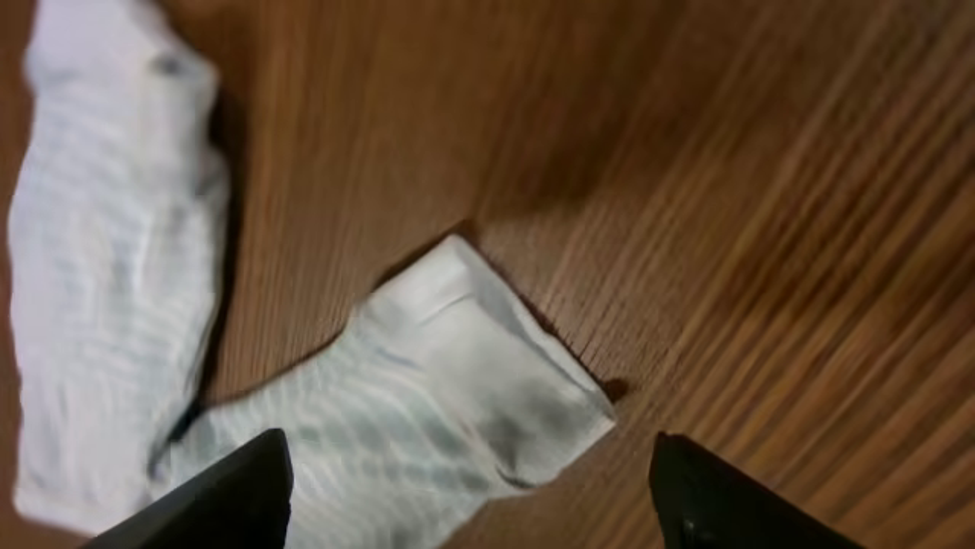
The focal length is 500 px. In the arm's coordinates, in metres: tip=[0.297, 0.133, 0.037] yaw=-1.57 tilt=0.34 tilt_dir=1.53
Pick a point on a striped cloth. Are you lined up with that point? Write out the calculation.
Striped cloth: pixel (437, 414)
Spot straight below the gripper: (543, 331)
Offset right in the image ≈ -0.033 m
Offset up in the image ≈ -0.038 m
Image right, in the arm's axes = (cos(yaw), sin(yaw)) = (cos(-1.57), sin(-1.57)) = (0.001, -1.000)
Image up, in the arm's axes = (-sin(yaw), cos(yaw)) = (1.000, 0.001)
Move = offset right × image right + offset up × image up = -0.033 × (0.001, -1.000) + (-0.038) × (1.000, 0.001) = (-0.038, 0.033) m
New position = tip + move = (0.297, 0.133) + (-0.038, 0.033) = (0.259, 0.166) m
Length of the move = √((-0.038)² + 0.033²) = 0.050 m
Lined up (within 0.02 m)? 0.050 ≥ 0.02, so no
